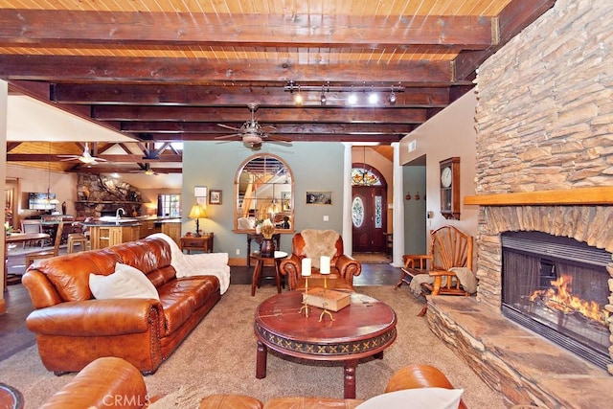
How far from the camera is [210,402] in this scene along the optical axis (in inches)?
46.0

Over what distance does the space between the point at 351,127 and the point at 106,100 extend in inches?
158

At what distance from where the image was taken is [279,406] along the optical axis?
3.84 feet

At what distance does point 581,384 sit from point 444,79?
2.98 metres

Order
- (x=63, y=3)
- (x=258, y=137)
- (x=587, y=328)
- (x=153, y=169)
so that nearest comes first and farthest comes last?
1. (x=587, y=328)
2. (x=63, y=3)
3. (x=258, y=137)
4. (x=153, y=169)

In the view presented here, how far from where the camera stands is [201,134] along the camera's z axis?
6160mm

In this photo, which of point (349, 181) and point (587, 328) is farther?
point (349, 181)

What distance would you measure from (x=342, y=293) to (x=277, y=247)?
385 centimetres

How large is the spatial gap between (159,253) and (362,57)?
3375 mm

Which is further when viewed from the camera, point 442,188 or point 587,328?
point 442,188

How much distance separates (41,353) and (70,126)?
186 inches

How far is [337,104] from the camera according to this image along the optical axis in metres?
4.03

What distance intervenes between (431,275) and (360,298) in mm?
990

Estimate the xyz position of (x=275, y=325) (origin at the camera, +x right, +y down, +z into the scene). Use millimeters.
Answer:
(-223, 865, 2027)

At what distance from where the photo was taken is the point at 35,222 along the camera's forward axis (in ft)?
27.8

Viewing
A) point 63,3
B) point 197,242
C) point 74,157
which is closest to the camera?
point 63,3

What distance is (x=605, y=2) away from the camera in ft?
5.41

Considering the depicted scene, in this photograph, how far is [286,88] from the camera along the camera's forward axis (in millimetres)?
3436

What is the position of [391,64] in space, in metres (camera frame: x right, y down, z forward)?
(0.98, -1.62, 3.29)

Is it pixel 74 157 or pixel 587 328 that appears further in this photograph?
pixel 74 157

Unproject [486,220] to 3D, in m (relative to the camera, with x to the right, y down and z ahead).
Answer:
(1.76, 0.16, 2.77)

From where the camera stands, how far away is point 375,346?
1890 millimetres

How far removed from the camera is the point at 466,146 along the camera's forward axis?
3.62 metres
